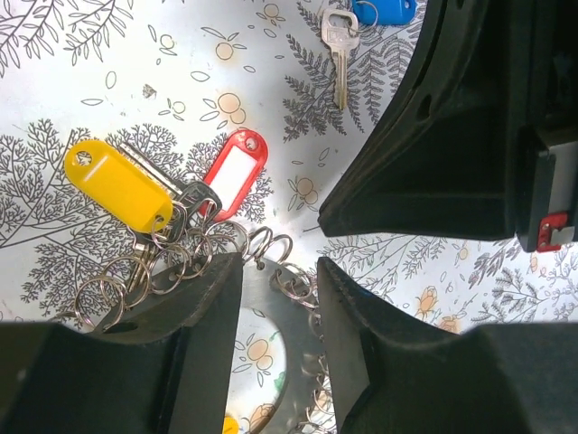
What is the distance between the camera and the point at x=529, y=218?
It's roughly 11.8 cm from the lens.

What depth would a depth sensor at the camera report for the point at x=307, y=255?
That's 20.4 cm.

I'd like the distance from the camera to the point at x=248, y=90.
I'd say 17.6 cm.

I'd like the distance from the camera to the point at x=342, y=132.
Maybe 20.5 cm.

Let me check the distance from the point at x=529, y=218 to the point at x=220, y=417.
~11.8 cm

How far off is the point at x=220, y=417 from whoever took this picture?
10.3 cm.

Quick one: depth of the point at x=87, y=308?
I'd estimate 15.6 cm.

